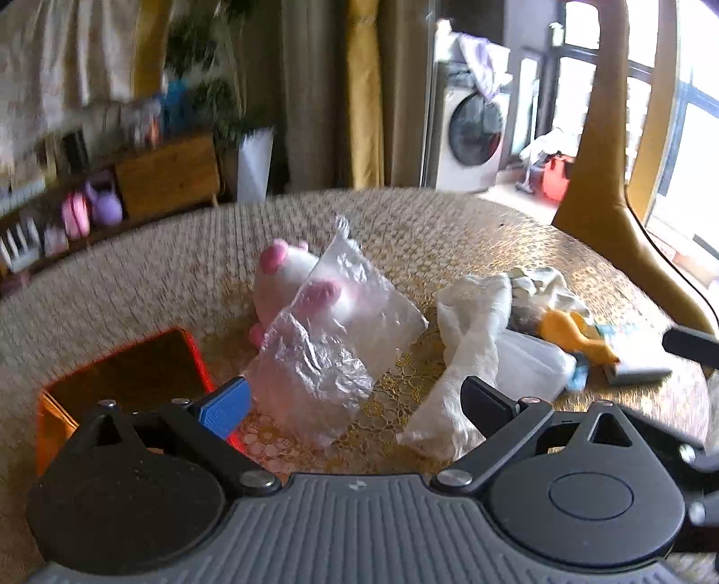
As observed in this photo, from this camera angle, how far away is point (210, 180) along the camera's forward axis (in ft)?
4.863

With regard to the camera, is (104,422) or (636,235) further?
(636,235)

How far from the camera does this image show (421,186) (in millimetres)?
1710

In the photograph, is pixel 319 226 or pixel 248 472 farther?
pixel 319 226

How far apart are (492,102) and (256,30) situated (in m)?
1.395

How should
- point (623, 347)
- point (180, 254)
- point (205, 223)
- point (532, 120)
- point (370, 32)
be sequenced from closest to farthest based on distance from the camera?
point (623, 347)
point (180, 254)
point (205, 223)
point (370, 32)
point (532, 120)

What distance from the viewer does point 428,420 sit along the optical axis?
0.763 feet

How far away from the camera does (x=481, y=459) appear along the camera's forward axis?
0.069 meters

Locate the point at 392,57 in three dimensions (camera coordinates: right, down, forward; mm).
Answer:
(173, -1131, 1274)

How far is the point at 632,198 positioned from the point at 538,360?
893 mm

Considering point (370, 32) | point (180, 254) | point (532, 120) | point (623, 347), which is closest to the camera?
point (623, 347)

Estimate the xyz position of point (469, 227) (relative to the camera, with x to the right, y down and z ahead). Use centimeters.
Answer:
(20.4, -12.7, 56.8)

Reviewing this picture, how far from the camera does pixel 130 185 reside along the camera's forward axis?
1.250 metres

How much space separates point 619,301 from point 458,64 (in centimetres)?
158.5

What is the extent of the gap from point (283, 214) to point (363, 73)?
1145mm

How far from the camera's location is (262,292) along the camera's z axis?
33.0cm

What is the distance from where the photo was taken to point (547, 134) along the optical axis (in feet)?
6.967

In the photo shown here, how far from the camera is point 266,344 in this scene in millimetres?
285

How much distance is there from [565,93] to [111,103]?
3.136 m

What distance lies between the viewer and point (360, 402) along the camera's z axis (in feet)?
0.983

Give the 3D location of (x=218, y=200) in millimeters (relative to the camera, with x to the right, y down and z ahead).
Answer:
(-747, -537, 1671)

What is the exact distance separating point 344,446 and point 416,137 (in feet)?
5.236
